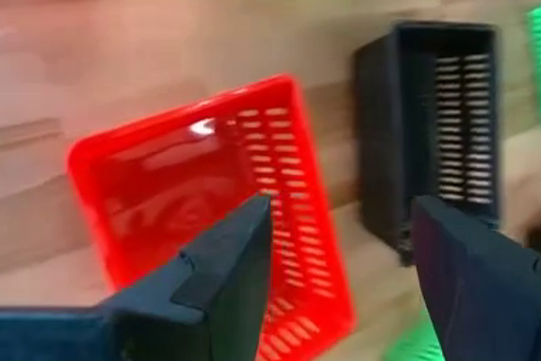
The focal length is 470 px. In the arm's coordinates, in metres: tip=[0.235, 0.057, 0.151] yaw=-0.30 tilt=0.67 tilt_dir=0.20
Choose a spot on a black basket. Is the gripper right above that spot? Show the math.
Black basket: pixel (427, 75)
Spot straight below the gripper: (145, 160)
Gap right in the image ≈ 0.224 m
Gap up in the image ≈ 0.057 m
Image right, in the arm's axes = (cos(yaw), sin(yaw)) = (cos(-0.30), sin(-0.30)) = (0.955, -0.296)
Image up, in the arm's axes = (-sin(yaw), cos(yaw)) = (0.296, 0.955)
Move = gap right × image right + gap up × image up = 0.224 × (0.955, -0.296) + 0.057 × (0.296, 0.955) = (0.231, -0.012) m
Goal = tip + move = (0.235, 0.057) + (0.231, -0.012) = (0.466, 0.045) m
Length of the move = √(0.231² + (-0.012)²) = 0.231 m
Lined up (within 0.02 m)? 0.231 ≥ 0.02, so no
